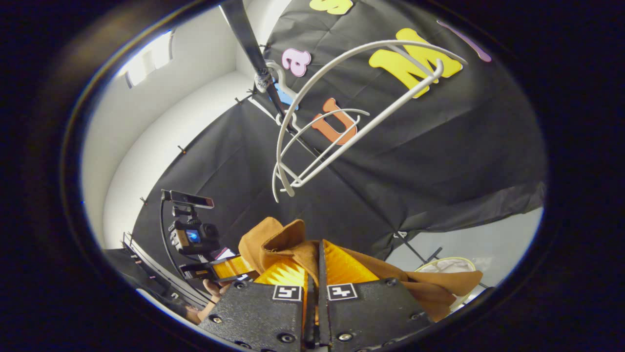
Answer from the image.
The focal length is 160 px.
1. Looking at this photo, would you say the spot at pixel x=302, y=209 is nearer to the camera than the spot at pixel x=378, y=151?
no
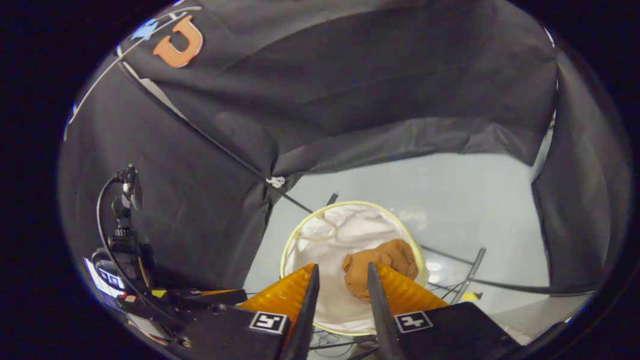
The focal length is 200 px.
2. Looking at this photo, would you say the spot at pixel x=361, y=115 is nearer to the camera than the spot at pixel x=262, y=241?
yes
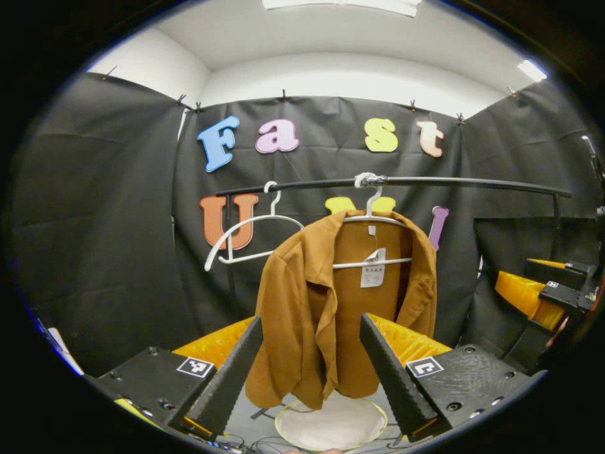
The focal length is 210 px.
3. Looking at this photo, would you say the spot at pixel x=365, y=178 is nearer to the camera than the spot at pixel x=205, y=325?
yes
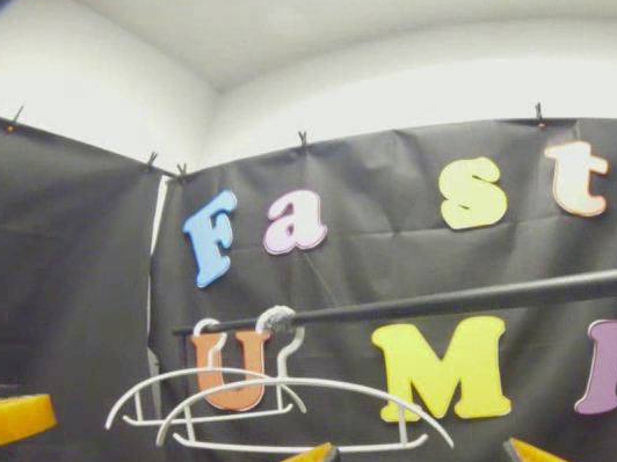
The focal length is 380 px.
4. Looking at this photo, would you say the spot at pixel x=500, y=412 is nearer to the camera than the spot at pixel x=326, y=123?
yes
